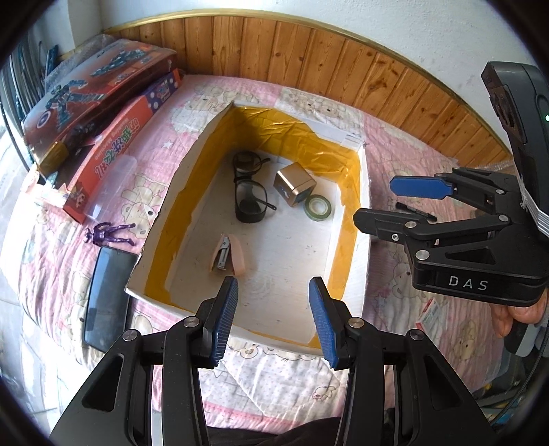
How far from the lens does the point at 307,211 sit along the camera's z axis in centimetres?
34.9

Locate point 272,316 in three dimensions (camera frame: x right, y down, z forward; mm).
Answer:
(2, 125, 280)

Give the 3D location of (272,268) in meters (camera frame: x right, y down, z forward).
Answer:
(0.002, 0.060, 0.310)

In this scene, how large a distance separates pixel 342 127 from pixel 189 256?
0.468 m

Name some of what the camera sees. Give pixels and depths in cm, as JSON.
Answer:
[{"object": "green tape roll", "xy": [318, 208], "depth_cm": 35.5}, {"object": "pink stapler", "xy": [237, 257], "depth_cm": 28.6}, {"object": "gold metal cube", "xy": [295, 184], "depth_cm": 32.1}, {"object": "black phone", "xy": [108, 295], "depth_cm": 24.3}]

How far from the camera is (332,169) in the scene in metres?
0.365

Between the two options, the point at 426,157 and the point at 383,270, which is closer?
the point at 383,270

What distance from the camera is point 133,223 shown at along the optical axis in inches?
11.67

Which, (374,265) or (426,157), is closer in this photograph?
(374,265)

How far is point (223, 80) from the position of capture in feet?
1.634

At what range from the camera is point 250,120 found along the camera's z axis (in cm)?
31.5

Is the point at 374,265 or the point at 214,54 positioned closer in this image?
the point at 374,265

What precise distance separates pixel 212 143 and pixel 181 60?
49.2 cm

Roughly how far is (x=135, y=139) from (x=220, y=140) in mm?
244

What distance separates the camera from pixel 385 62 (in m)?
0.378

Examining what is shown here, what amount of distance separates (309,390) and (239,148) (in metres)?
0.424

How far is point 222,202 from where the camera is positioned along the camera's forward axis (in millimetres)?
342

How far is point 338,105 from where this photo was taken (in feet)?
1.684
